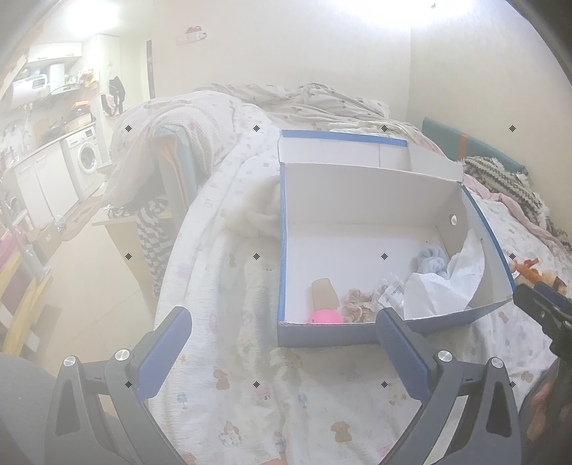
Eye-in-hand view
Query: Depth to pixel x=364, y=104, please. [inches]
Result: roughly 47.6 in
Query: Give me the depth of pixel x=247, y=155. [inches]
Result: roughly 26.1 in
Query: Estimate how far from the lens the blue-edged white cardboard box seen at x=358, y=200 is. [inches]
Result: roughly 13.9 in
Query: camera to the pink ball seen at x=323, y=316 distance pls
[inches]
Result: roughly 10.2 in
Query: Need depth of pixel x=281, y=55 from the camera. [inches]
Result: roughly 46.7 in
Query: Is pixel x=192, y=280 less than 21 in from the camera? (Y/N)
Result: Y
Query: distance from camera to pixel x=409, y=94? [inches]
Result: roughly 53.9 in
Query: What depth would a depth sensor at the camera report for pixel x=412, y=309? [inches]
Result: roughly 9.4 in
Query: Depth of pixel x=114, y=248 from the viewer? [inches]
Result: roughly 43.5 in
